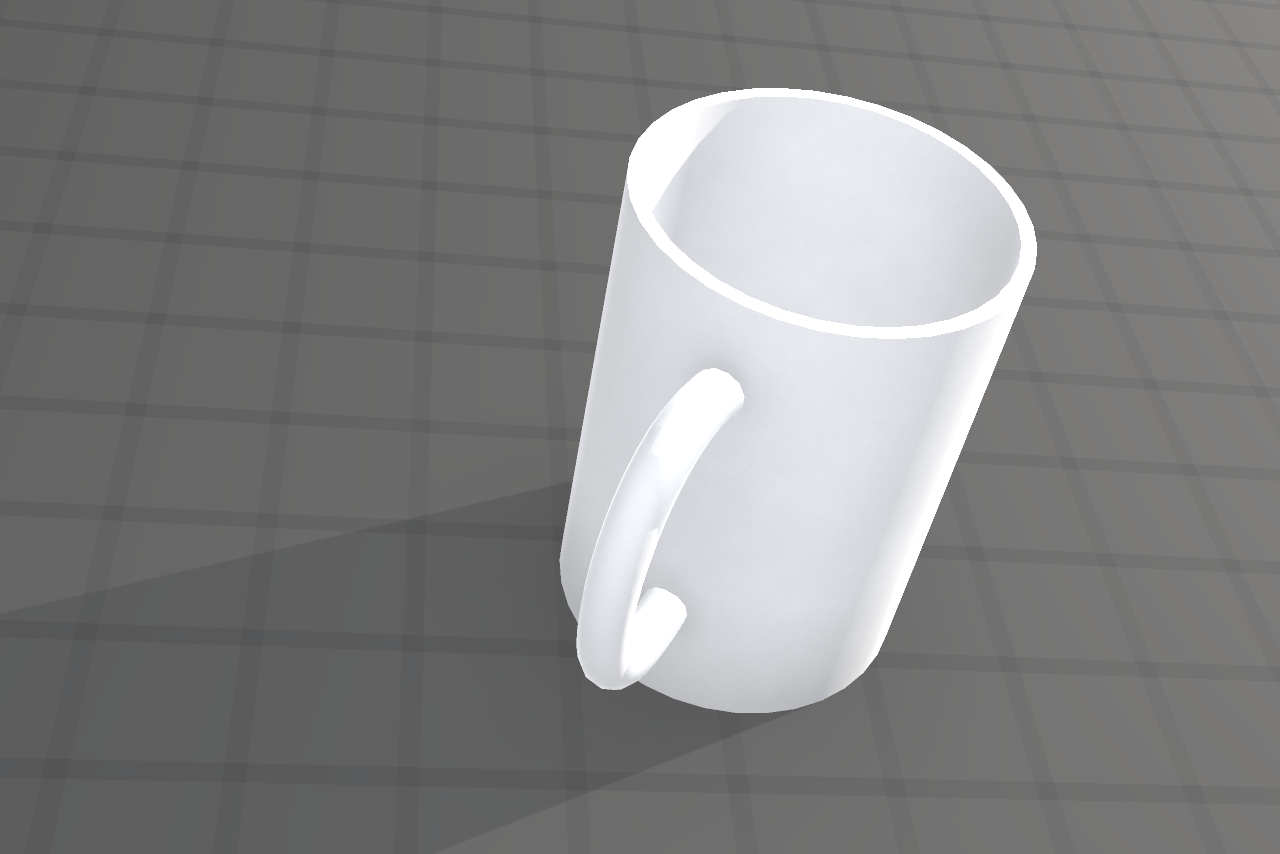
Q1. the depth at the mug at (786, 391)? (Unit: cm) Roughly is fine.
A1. Around 28 cm.

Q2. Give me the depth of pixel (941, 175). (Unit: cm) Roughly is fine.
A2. Around 32 cm.

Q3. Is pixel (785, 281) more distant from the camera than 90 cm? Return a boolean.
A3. False

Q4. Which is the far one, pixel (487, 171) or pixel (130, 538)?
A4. Pixel (487, 171).

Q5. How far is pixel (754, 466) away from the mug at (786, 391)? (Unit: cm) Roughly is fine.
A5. Around 2 cm.

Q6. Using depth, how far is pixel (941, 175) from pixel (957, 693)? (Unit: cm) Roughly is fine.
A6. Around 12 cm.

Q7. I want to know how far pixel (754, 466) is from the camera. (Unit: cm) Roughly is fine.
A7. Around 29 cm.

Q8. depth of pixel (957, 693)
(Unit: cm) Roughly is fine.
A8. Around 36 cm.

